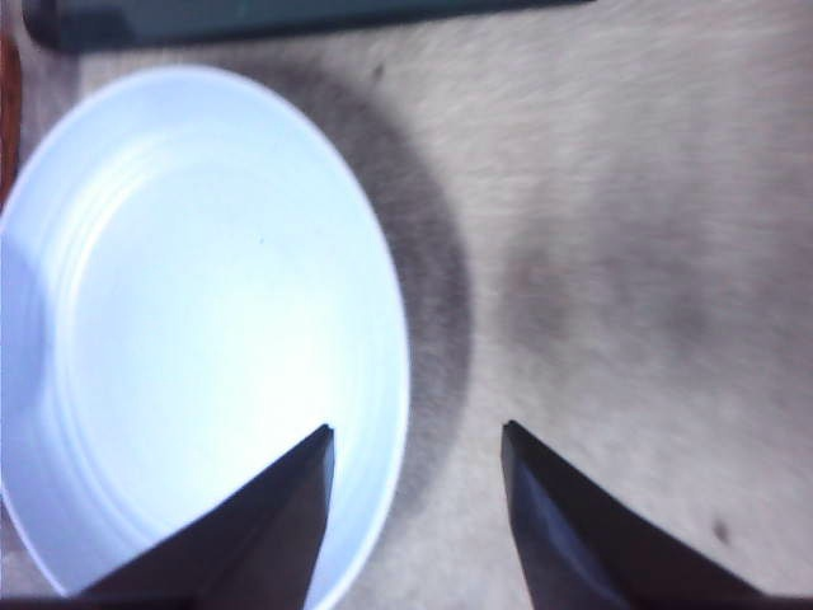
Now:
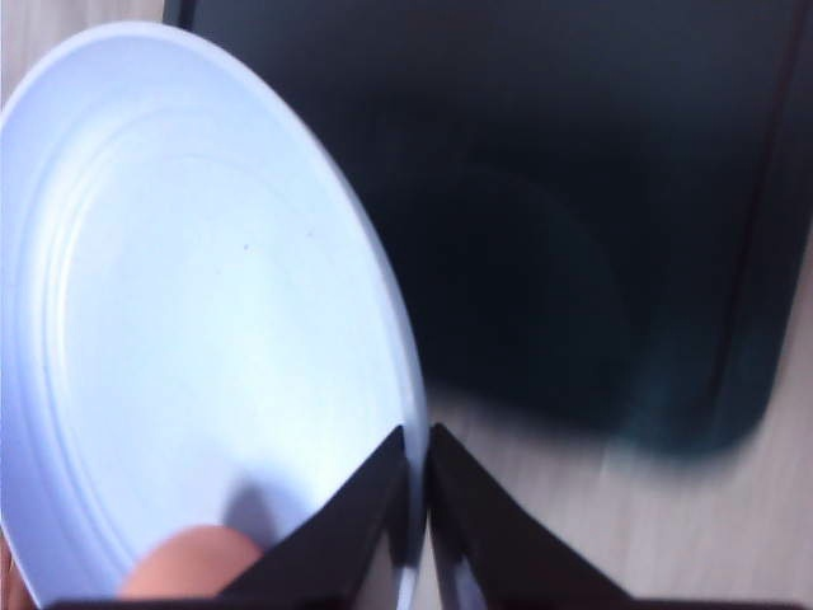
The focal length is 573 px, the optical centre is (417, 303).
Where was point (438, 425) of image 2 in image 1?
on the gripper
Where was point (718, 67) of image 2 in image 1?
out of view
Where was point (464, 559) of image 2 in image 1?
on the gripper
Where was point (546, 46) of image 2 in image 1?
out of view
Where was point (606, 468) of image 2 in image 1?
[528, 18]
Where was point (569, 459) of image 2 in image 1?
[491, 25]
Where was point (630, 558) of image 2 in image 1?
[560, 102]
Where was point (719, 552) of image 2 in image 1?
[648, 55]
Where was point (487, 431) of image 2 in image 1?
[404, 33]
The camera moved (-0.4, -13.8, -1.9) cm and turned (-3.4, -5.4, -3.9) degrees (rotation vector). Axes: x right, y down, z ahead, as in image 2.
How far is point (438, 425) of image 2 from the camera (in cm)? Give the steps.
In image 1: it moves with the camera, so can't triangulate
Depth: about 12.8 cm
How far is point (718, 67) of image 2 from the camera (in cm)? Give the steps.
In image 1: out of view, so can't triangulate
Depth: about 15.5 cm
